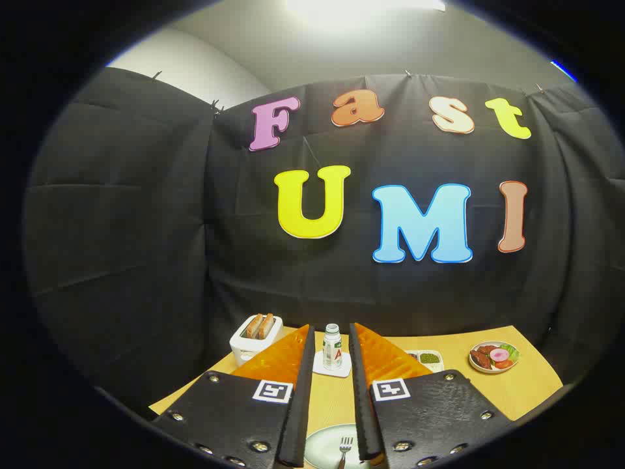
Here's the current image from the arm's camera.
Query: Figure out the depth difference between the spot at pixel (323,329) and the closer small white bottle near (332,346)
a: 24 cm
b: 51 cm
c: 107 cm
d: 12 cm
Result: a
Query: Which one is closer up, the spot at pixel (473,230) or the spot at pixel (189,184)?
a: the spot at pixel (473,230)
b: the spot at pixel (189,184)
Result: a
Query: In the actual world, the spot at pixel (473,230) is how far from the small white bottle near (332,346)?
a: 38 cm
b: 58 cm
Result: b
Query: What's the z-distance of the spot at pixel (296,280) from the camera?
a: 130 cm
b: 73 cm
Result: b
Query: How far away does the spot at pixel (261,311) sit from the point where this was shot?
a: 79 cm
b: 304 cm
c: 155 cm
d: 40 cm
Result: a
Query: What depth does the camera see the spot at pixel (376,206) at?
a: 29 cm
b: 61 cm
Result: b
